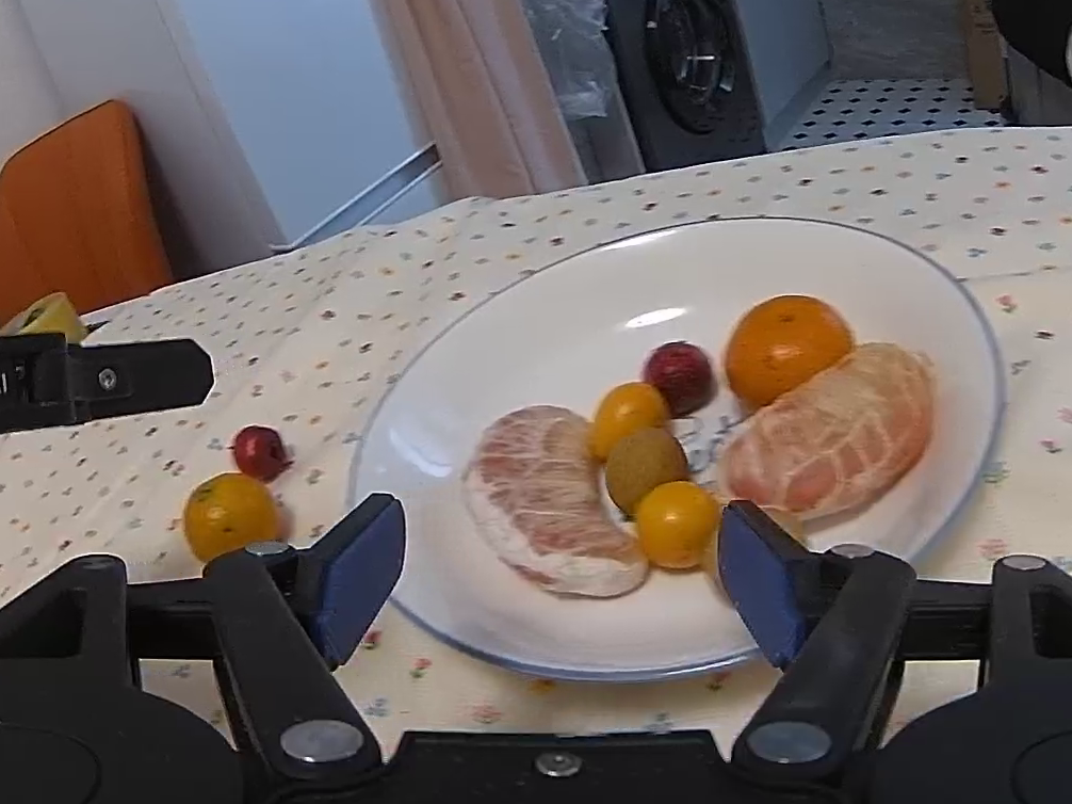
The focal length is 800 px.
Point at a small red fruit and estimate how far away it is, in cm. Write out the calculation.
Position in the image: (680, 379)
Edges: (660, 346), (704, 406)
Size in the image = √((704 − 660)² + (406 − 346)²) = 74 px
True size ≈ 2.6 cm
Depth = focal length × true size ÷ size in the image = 800 × 2.6 ÷ 74 = 28.1 cm
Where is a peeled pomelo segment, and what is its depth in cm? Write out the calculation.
Position in the image: (552, 504)
Edges: (484, 538), (601, 489)
Size in the image = √((601 − 484)² + (538 − 489)²) = 127 px
True size ≈ 4.1 cm
Depth = focal length × true size ÷ size in the image = 800 × 4.1 ÷ 127 = 25.8 cm
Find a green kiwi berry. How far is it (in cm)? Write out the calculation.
Position in the image: (645, 467)
Edges: (607, 492), (678, 442)
Size in the image = √((678 − 607)² + (492 − 442)²) = 87 px
True size ≈ 2.7 cm
Depth = focal length × true size ÷ size in the image = 800 × 2.7 ÷ 87 = 24.8 cm
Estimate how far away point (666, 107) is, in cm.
176.5
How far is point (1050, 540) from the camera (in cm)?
18.1
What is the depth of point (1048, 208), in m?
0.319
